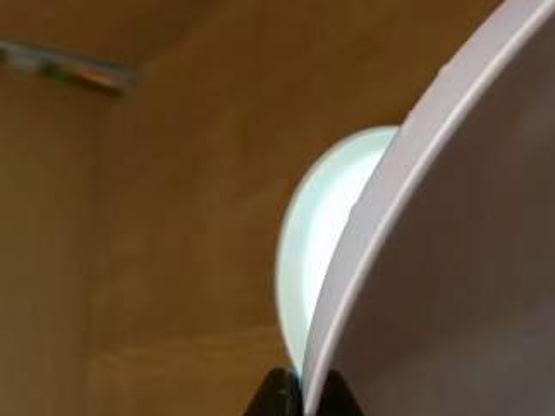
Compare the spot at <0, 23> with the spot at <323, 152>: which one is closer to the camera?
spot at <323, 152>
What distance separates the spot at <169, 116> from the camera in mm? Digits only.
696
From where this photo was taken, how far away is the spot at <165, 105> in mm? Digits only.
707
Looking at this photo, what's the depth of the spot at <35, 370> in mm? Digits only.
753
For the log: distance between the spot at <35, 370> and the spot at <169, 116> in mm? Digits only.
382
Find the distance between the spot at <217, 73> and the camera. Give it in mm. Digits only.
608
